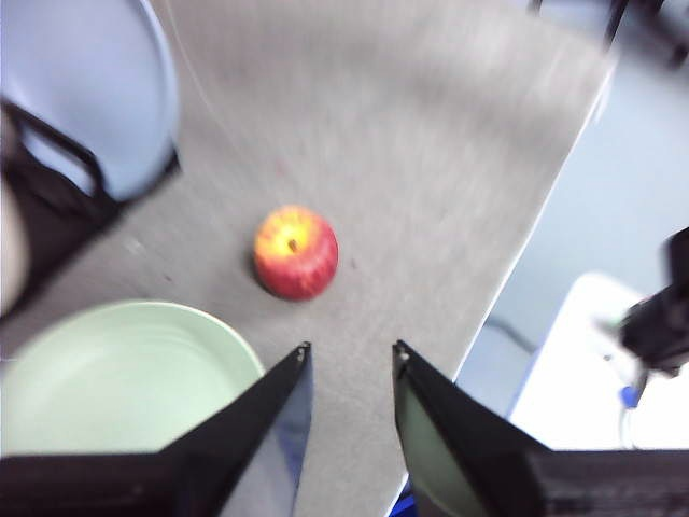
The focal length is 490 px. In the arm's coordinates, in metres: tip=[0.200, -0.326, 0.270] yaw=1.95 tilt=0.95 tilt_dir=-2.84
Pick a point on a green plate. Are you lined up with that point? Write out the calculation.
Green plate: at (120, 377)
Going straight down, the gripper lands at: (312, 499)
Offset right in the picture ≈ -0.149 m
Offset up in the picture ≈ 0.080 m
Picture right, in the arm's axes = (cos(yaw), sin(yaw)) = (cos(1.95), sin(1.95)) = (-0.370, 0.929)
Picture up, in the arm's axes = (-sin(yaw), cos(yaw)) = (-0.929, -0.370)
Move = offset right × picture right + offset up × picture up = -0.149 × (-0.370, 0.929) + 0.080 × (-0.929, -0.370) = (-0.019, -0.168) m
New position = tip + move = (0.200, -0.326) + (-0.019, -0.168) = (0.181, -0.494) m
Length of the move = √((-0.019)² + (-0.168)²) = 0.169 m
Lined up (within 0.02 m)? 0.169 ≥ 0.02, so no
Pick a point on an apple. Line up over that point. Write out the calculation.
Apple: at (295, 251)
Going straight down, the gripper lands at: (312, 499)
Offset right in the picture ≈ -0.023 m
Offset up in the picture ≈ 0.164 m
Picture right, in the arm's axes = (cos(yaw), sin(yaw)) = (cos(1.95), sin(1.95)) = (-0.370, 0.929)
Picture up, in the arm's axes = (-sin(yaw), cos(yaw)) = (-0.929, -0.370)
Move = offset right × picture right + offset up × picture up = -0.023 × (-0.370, 0.929) + 0.164 × (-0.929, -0.370) = (-0.144, -0.082) m
New position = tip + move = (0.200, -0.326) + (-0.144, -0.082) = (0.056, -0.408) m
Length of the move = √((-0.144)² + (-0.082)²) = 0.166 m
Lined up already (within 0.02 m)? 0.166 ≥ 0.02, so no
